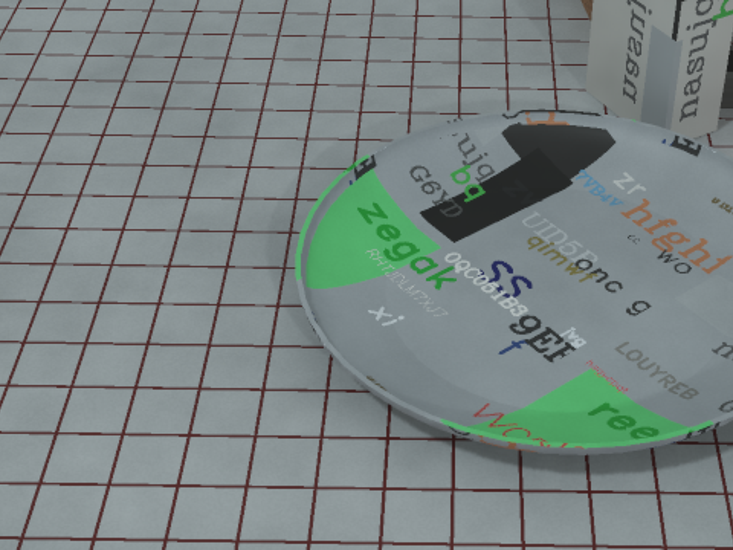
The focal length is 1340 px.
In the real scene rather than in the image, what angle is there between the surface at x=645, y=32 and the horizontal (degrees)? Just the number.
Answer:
90
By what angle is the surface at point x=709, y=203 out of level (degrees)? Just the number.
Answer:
20
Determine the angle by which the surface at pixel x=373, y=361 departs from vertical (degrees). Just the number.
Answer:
69
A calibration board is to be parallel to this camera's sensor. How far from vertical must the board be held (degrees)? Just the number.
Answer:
40
